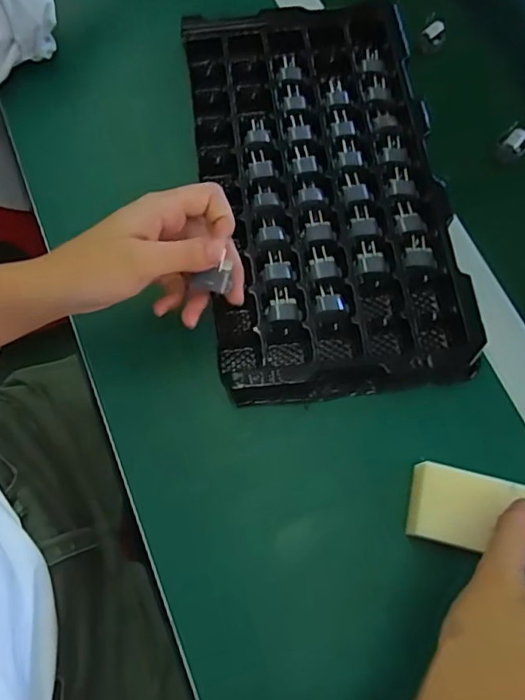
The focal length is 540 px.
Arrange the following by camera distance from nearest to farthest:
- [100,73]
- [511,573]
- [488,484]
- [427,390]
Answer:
[511,573]
[488,484]
[427,390]
[100,73]

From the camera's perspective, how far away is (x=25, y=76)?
542 millimetres

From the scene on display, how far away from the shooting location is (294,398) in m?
0.419

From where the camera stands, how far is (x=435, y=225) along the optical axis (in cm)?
45.3

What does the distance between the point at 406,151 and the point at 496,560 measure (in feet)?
1.061

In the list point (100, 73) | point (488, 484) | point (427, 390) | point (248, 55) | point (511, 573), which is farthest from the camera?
point (100, 73)

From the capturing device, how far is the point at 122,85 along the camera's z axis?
572 mm

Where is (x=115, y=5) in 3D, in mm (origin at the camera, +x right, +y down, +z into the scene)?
(-147, -344, 523)

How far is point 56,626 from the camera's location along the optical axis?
1.344 ft

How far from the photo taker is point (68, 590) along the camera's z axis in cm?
43.7

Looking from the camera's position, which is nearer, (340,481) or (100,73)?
(340,481)

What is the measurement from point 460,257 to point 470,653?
28.7 cm

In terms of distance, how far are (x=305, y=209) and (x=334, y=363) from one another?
0.136 metres

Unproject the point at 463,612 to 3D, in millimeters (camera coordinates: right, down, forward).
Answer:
(110, 146, 317)

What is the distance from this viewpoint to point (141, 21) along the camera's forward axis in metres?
0.535

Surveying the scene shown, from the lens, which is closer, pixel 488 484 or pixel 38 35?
pixel 488 484

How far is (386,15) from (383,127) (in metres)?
0.107

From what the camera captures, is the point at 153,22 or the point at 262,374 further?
the point at 153,22

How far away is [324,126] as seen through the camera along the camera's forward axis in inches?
18.66

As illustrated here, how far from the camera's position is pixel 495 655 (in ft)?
0.989

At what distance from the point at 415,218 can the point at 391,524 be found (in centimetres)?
24.0

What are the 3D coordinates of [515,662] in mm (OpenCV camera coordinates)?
(129, 161, 297)

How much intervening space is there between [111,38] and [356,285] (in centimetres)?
37.1
